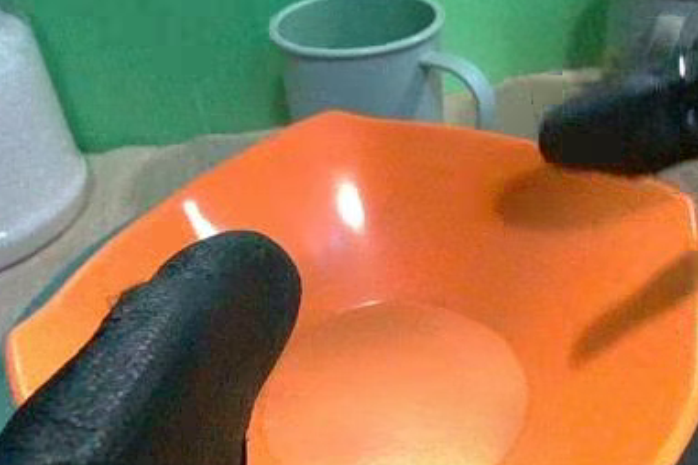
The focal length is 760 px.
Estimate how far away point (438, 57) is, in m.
0.341
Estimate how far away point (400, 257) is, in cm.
28.8
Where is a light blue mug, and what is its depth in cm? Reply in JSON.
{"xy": [361, 52], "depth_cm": 32.4}
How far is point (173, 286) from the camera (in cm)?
7.7
